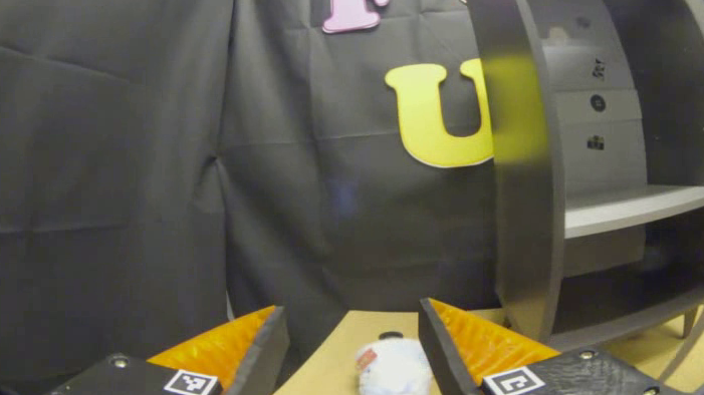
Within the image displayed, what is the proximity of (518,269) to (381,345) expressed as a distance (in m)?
0.28

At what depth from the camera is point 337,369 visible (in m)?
0.59

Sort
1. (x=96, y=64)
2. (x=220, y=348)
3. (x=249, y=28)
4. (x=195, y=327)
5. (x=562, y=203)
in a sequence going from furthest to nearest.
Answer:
(x=249, y=28), (x=195, y=327), (x=96, y=64), (x=562, y=203), (x=220, y=348)

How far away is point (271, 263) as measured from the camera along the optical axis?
3.188 ft

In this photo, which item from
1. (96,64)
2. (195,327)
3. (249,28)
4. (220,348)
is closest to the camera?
(220,348)

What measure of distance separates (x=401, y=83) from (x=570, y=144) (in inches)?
19.40

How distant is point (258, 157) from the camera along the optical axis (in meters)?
0.92

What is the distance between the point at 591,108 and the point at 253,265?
1.05 m

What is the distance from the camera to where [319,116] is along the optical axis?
890mm

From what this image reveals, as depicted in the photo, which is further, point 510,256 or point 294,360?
point 294,360

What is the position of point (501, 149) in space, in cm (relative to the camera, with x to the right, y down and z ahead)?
(29.2, -9.6, 57.1)

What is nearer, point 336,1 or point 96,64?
point 96,64

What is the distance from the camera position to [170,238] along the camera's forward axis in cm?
74.1

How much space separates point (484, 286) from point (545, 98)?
2.211 ft

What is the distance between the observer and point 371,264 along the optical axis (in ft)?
2.99

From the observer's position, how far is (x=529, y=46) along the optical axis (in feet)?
1.02

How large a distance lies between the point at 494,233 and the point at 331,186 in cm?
47.5

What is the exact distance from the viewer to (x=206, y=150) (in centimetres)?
87.9

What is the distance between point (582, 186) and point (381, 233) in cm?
53.9

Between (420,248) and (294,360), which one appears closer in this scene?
(420,248)

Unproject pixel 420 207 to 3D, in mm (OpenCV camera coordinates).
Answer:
(182, 32, 848)

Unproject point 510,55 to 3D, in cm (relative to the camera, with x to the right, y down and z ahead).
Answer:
(24.4, -23.4, 39.8)

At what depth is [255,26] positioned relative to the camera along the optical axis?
91.0cm
